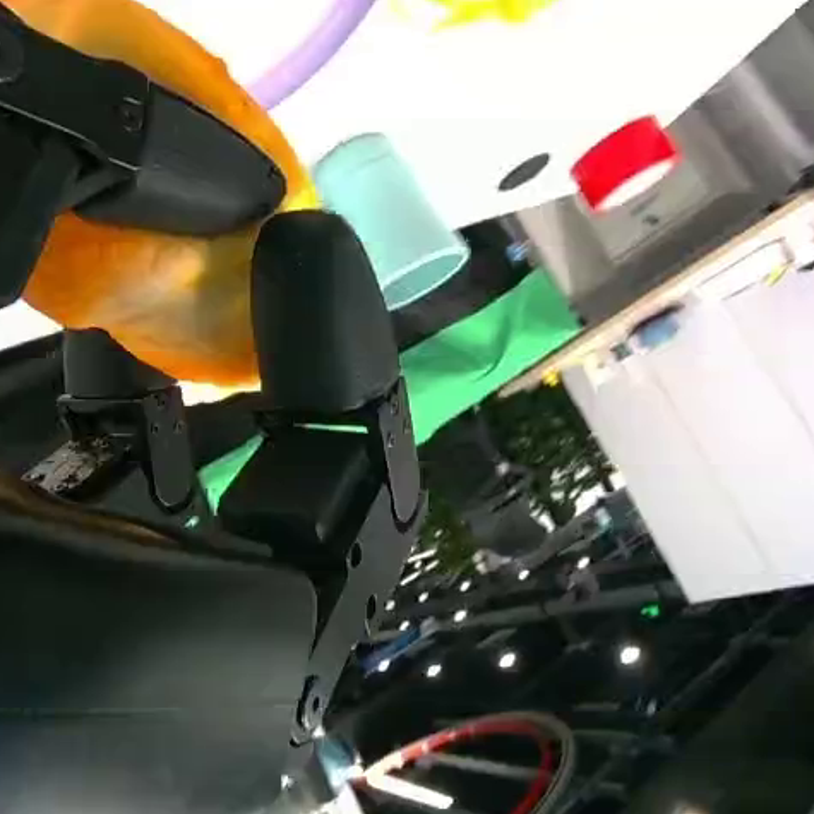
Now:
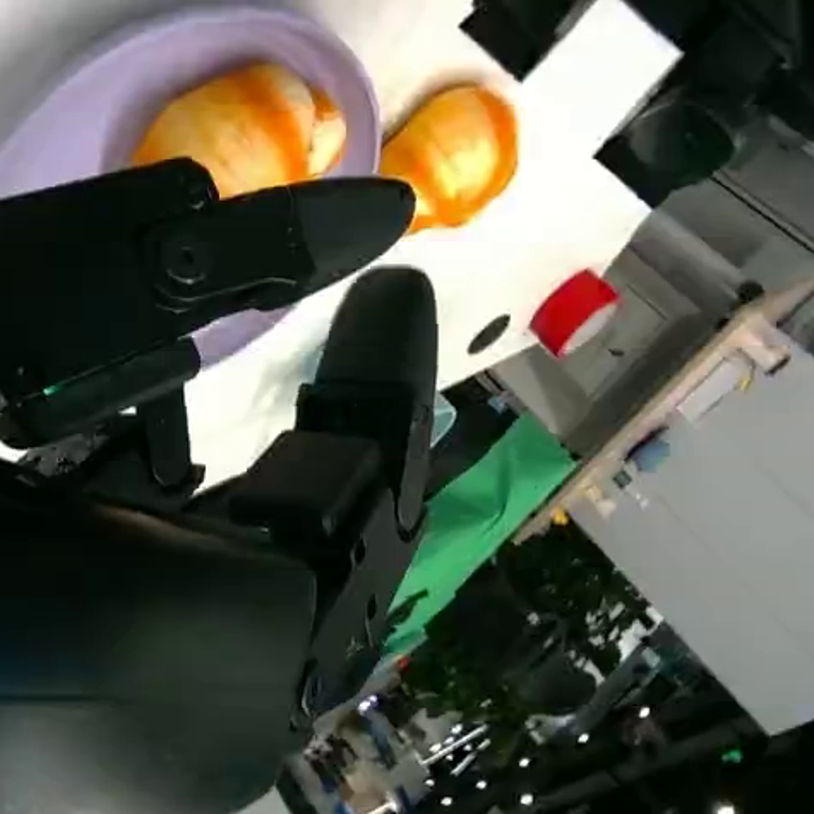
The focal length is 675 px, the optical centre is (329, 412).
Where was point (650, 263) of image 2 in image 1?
[716, 124]
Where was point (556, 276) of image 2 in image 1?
[614, 119]
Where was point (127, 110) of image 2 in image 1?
out of view
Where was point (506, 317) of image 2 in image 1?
[546, 157]
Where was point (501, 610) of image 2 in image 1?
[473, 456]
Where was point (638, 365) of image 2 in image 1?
[669, 237]
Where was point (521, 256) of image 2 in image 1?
[582, 86]
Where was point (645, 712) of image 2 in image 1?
[584, 562]
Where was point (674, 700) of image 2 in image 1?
[612, 557]
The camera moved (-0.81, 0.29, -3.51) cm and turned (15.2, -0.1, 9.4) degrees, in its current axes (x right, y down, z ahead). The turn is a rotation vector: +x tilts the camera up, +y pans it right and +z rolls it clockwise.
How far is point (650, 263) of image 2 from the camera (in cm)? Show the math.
Same point in image 1: (716, 124)
Lens distortion: small
Without the rotation = (716, 124) rotated by (-15.2, 0.1, -9.4) degrees = (652, 264)
Shift in x = 652 − 650 = 2 px, too small to triangulate
Depth by eye ≈ 207.6 cm
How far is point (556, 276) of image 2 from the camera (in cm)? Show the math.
Same point in image 1: (614, 119)
Lens distortion: small
Without the rotation = (614, 119) rotated by (-15.2, 0.1, -9.4) degrees = (559, 275)
Shift in x = 559 − 556 = 3 px, too small to triangulate
Depth by eye ≈ 71.2 cm
